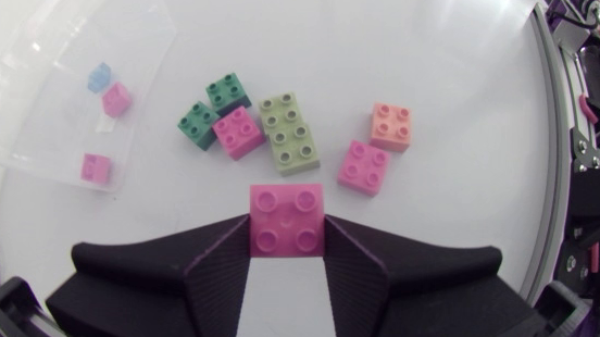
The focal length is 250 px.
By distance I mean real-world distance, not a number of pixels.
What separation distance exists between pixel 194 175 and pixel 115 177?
0.106 meters

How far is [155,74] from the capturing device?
246 millimetres

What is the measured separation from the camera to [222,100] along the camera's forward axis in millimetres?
197

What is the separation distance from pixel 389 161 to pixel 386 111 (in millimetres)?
40

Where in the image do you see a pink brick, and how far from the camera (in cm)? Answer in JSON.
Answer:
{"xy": [287, 219], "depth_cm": 9.5}

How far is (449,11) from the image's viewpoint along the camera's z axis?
231mm

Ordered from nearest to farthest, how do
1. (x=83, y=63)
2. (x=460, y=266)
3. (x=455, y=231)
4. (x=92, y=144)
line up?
(x=460, y=266) < (x=455, y=231) < (x=92, y=144) < (x=83, y=63)

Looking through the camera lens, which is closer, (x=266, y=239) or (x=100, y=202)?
(x=266, y=239)

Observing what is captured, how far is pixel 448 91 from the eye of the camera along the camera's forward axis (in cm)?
20.0

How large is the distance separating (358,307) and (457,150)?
0.182 m

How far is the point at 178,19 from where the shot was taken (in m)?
0.275

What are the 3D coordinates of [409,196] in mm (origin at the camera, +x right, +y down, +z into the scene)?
(86, 22, 180)

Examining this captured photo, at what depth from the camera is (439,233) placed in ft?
0.555

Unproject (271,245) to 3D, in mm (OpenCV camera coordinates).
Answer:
(-11, 30, 93)

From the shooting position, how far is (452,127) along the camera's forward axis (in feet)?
0.625

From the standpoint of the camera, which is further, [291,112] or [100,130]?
[100,130]

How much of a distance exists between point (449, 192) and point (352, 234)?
0.494ft

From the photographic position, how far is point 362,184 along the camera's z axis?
16.8 centimetres
